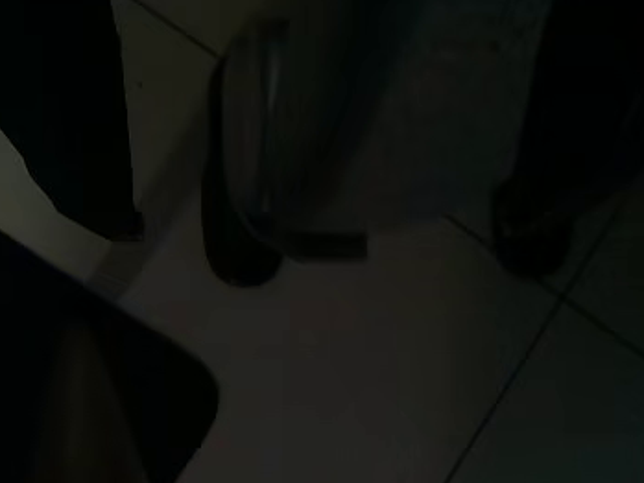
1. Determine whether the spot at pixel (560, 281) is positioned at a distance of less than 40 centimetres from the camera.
No
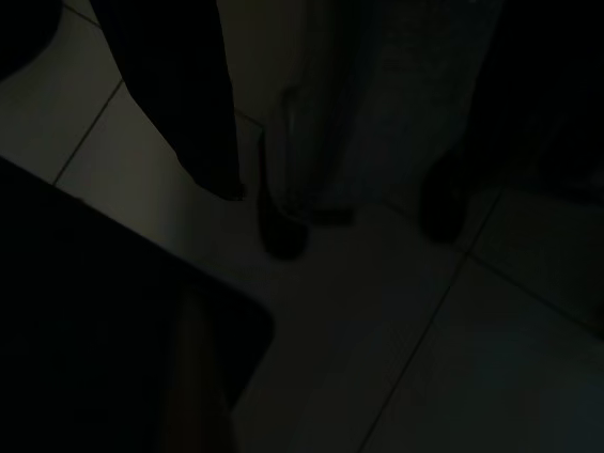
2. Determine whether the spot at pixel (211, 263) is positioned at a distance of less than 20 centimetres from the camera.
No
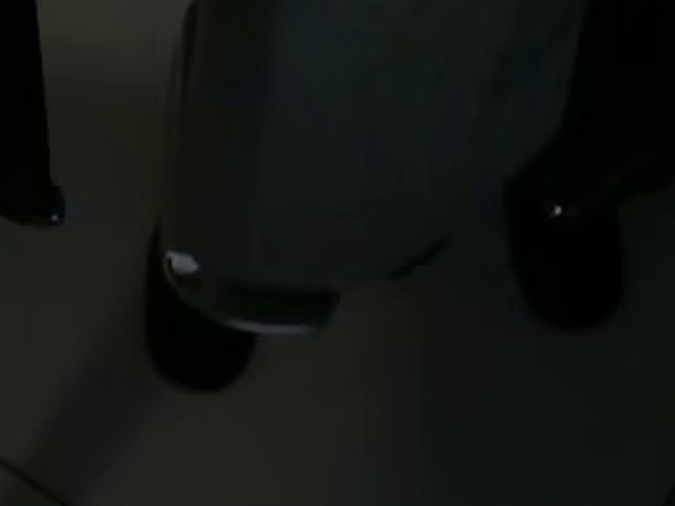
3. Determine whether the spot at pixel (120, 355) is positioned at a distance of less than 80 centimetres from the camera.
Yes
